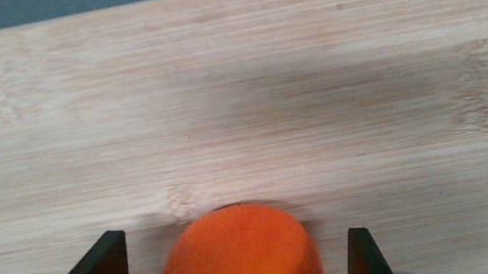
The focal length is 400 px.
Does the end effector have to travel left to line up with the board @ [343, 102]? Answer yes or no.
no
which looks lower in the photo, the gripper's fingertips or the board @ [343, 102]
the gripper's fingertips
